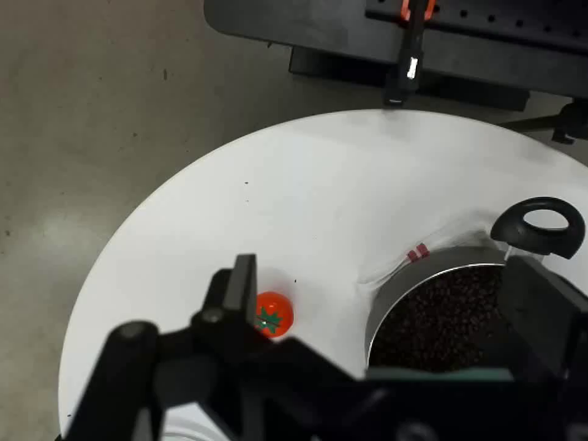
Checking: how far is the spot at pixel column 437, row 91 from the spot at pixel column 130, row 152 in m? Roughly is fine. 0.9 m
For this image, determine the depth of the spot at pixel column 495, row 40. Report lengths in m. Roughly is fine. 0.4 m
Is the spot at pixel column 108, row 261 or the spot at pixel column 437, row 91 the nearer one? The spot at pixel column 108, row 261
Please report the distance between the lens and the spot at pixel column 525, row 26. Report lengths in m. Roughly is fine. 0.4 m
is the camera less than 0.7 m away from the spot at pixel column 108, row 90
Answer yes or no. No
